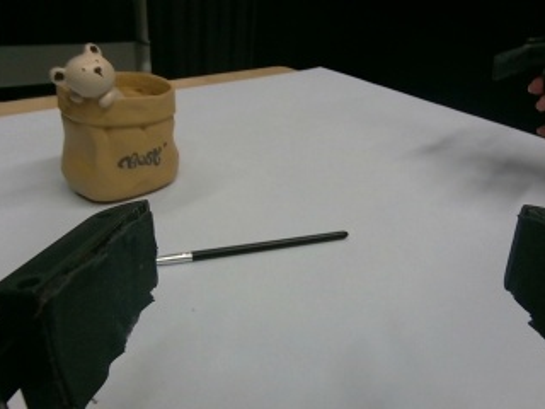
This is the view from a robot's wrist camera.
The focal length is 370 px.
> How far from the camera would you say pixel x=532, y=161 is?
464 mm
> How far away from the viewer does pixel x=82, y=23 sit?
1835 mm
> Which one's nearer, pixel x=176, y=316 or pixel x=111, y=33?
pixel x=176, y=316
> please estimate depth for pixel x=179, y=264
234 mm
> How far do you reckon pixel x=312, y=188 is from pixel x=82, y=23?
1974 mm
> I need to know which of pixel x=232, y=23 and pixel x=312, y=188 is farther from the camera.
pixel x=232, y=23
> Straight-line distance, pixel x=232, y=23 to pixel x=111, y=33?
917 mm
